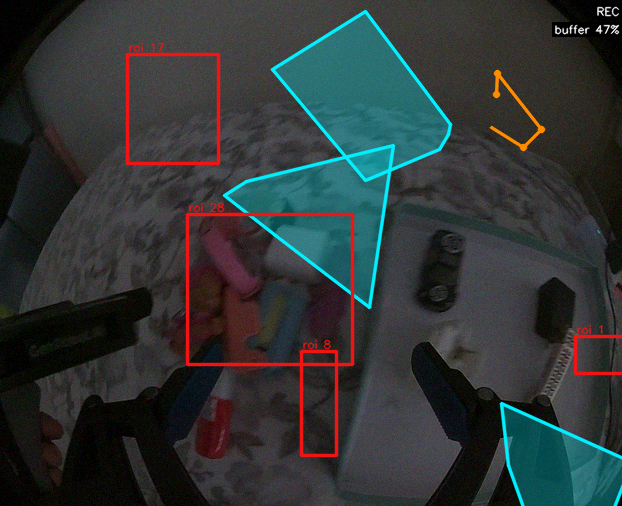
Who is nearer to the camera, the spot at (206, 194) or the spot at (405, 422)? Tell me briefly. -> The spot at (405, 422) is nearer.
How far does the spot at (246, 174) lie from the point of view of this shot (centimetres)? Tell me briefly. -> Maybe 28.3 cm.
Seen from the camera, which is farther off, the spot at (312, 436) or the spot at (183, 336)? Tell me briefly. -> That would be the spot at (183, 336).
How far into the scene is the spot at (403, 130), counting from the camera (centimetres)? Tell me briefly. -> About 30.2 cm from the camera.
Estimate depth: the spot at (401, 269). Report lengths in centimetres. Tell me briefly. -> Depth: 19.5 cm.
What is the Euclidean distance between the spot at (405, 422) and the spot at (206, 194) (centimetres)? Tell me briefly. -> That's roughly 32.4 cm.
